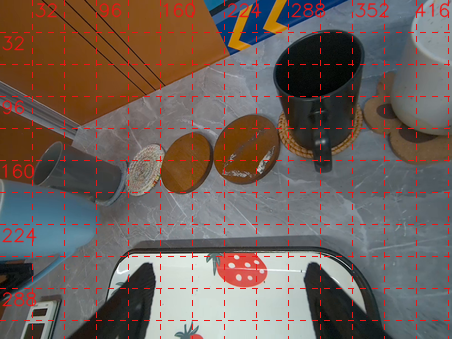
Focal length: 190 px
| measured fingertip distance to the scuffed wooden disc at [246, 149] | 211 mm |
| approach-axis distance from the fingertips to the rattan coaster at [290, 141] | 193 mm |
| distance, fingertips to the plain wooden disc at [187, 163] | 260 mm |
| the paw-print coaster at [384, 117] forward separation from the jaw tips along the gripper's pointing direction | 162 mm |
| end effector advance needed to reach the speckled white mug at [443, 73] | 89 mm |
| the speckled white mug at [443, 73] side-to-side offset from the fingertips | right 156 mm |
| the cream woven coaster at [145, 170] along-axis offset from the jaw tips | 280 mm |
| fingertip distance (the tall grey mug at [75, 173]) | 371 mm |
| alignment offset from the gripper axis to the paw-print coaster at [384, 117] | right 184 mm and up 31 mm |
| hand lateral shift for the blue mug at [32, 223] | left 210 mm |
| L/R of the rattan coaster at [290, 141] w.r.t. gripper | right |
